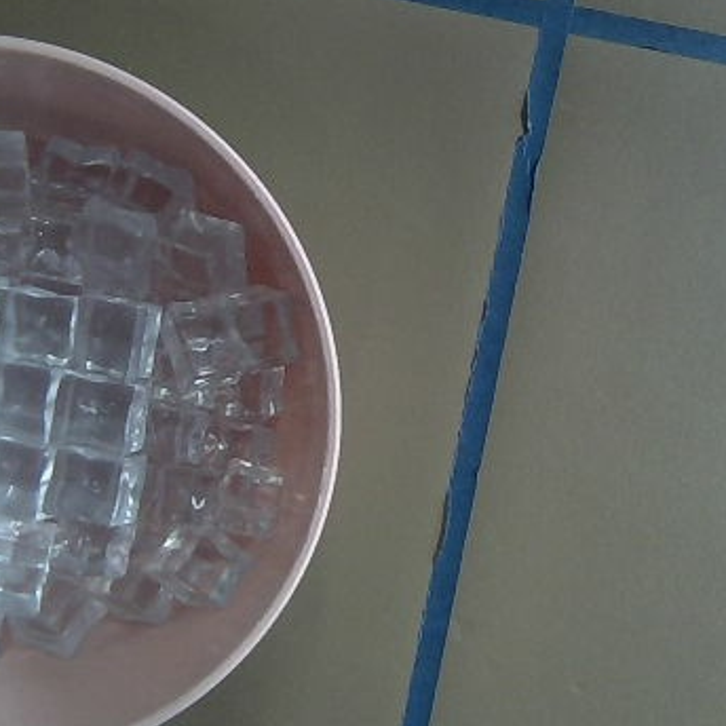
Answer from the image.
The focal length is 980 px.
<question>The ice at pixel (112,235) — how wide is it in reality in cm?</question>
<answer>About 2.6 cm.</answer>
